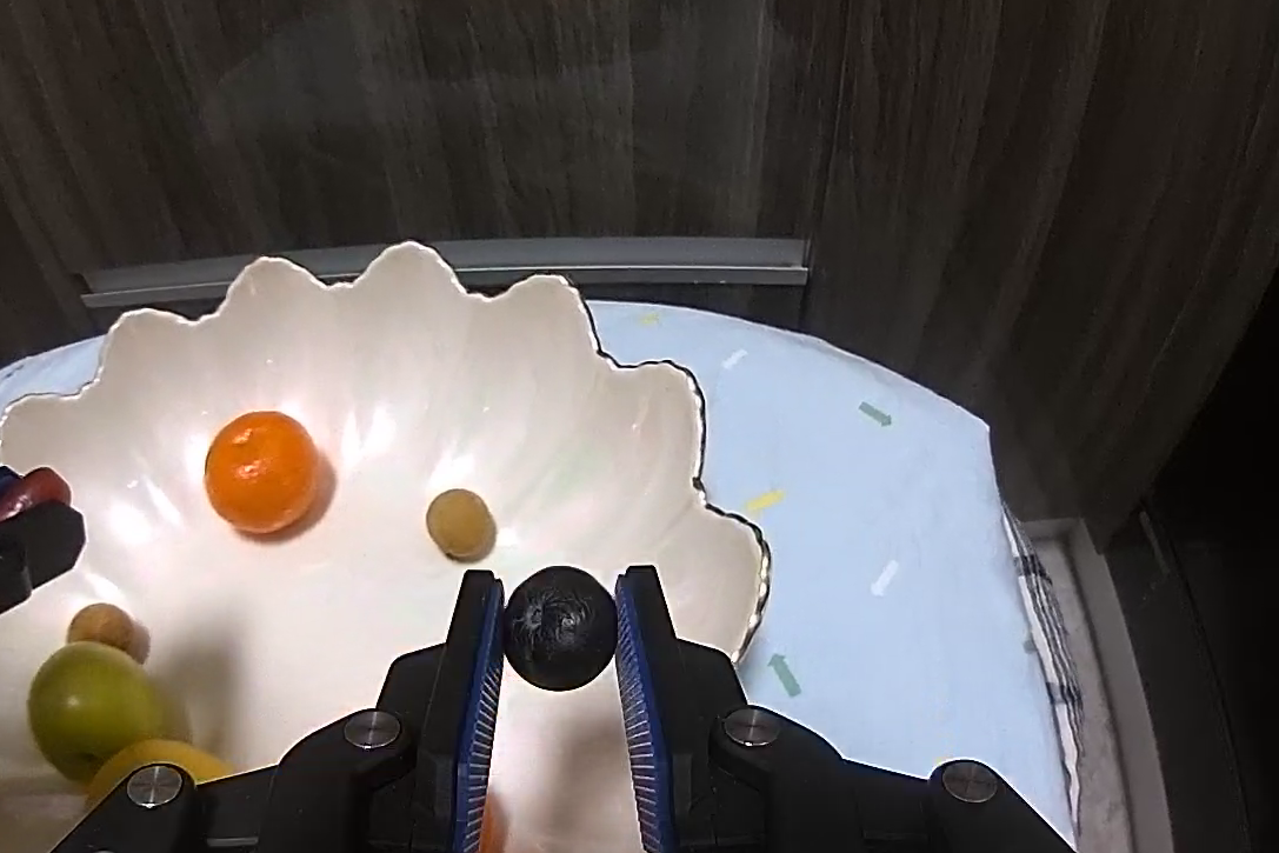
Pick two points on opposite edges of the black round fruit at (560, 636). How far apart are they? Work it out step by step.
True span ≈ 2.1 cm
Opposite edges: (560, 566), (560, 691)
Span in the image = 691 - 566 = 125 px
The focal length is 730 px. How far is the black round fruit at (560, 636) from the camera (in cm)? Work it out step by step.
Depth = focal length × true span / span in the image = 730 × 2.1 / 125 = 12.3 cm
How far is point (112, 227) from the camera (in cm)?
47.0
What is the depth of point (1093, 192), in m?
0.378
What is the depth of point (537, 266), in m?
0.467
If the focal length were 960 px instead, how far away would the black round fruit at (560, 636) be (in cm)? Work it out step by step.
Depth = focal length × true span / span in the image = 960 × 2.1 / 125 = 16.1 cm
